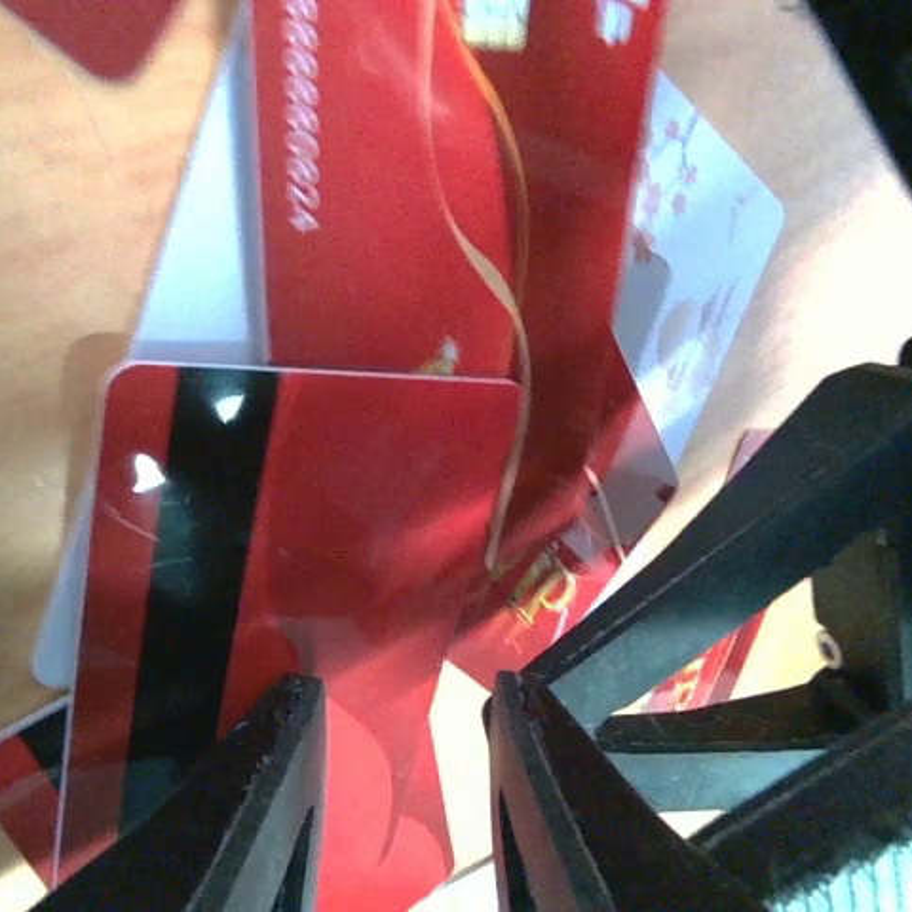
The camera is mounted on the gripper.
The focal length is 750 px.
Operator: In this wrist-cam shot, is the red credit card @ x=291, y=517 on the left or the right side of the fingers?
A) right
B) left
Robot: B) left
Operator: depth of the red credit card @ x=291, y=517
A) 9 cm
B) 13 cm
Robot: A) 9 cm
